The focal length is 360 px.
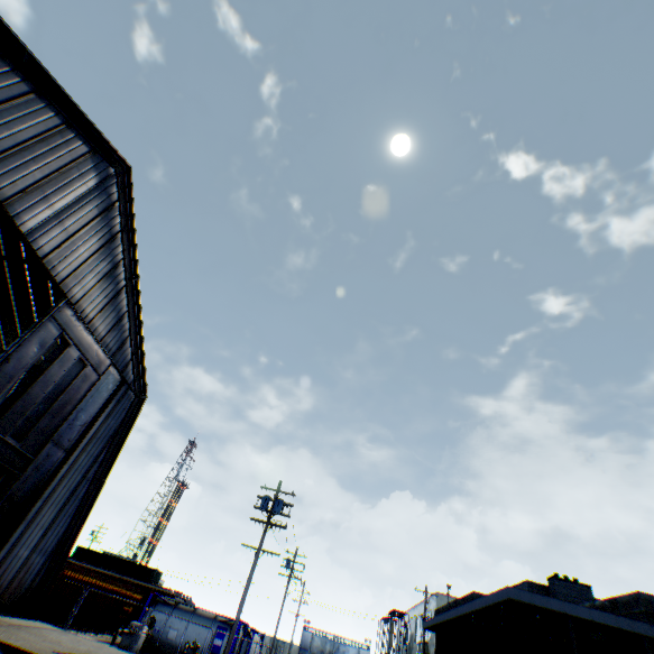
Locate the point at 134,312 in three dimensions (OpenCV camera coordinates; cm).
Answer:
(-1090, -80, 2018)

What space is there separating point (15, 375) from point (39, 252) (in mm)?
4897

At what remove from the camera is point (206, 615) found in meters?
24.7

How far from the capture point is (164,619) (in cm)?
2424

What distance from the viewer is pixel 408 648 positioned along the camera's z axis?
43673 mm

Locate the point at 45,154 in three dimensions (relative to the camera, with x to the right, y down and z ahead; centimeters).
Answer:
(-1087, -664, 1385)

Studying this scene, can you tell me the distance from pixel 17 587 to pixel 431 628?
2472 centimetres

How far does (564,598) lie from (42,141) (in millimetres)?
33885

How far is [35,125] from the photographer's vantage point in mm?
13309

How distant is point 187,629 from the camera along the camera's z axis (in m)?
23.9

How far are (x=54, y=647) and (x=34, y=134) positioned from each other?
58.6ft

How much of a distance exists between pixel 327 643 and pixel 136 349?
214 feet

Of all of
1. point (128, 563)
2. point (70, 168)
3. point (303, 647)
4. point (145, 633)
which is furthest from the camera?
point (303, 647)

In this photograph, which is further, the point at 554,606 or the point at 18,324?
the point at 18,324

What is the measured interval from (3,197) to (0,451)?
9557 mm

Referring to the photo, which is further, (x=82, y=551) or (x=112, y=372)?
(x=82, y=551)

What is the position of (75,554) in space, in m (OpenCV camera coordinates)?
(-34.58, 31.34, 48.73)

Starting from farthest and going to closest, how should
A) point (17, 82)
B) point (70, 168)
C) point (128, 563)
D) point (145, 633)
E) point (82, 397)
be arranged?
point (128, 563)
point (145, 633)
point (82, 397)
point (70, 168)
point (17, 82)

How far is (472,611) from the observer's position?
17.7 metres

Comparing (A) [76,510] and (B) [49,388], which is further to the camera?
(A) [76,510]

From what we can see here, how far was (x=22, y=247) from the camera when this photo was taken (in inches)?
800

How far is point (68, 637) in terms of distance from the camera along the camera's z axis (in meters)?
14.6

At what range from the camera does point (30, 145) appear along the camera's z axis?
13.3m
